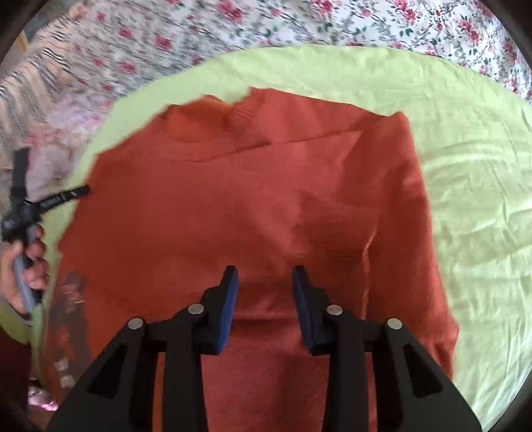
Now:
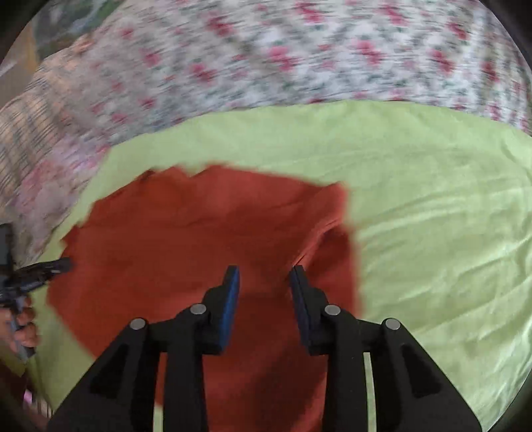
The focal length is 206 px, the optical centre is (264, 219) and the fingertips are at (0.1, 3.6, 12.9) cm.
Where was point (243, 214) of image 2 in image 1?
[299, 142]
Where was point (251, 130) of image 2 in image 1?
[291, 63]
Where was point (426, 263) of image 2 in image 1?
[487, 198]
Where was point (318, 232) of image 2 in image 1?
[389, 157]
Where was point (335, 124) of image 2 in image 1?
[380, 64]
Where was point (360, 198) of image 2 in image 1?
[420, 131]
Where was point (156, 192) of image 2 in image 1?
[182, 123]
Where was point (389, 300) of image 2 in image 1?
[465, 230]
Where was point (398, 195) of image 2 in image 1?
[453, 134]
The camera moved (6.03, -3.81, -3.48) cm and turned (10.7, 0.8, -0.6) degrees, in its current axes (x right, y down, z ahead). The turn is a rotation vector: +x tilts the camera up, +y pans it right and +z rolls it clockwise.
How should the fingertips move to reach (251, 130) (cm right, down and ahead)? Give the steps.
Match in image 1: (291, 63)
Lens distortion: too large to triangulate
Estimated depth ≈ 31.8 cm
Right of the camera ≈ -2.2 cm
Down from the camera ≈ -14.9 cm
Offset = (right, down, depth) − fingertips = (-2.2, -14.9, 31.8) − (0.1, 3.6, 12.9) = (-2.3, -18.5, 18.9) cm
Between the fingers? no
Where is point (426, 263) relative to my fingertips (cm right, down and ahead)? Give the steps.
Match in image 1: (487, 198)
Lens distortion: too large to triangulate
Estimated depth ≈ 14.4 cm
Right of the camera ≈ 15.0 cm
Down from the camera ≈ 4.1 cm
Offset = (right, down, depth) − fingertips = (15.0, 4.1, 14.4) − (0.1, 3.6, 12.9) = (14.9, 0.5, 1.5) cm
Between the fingers? no
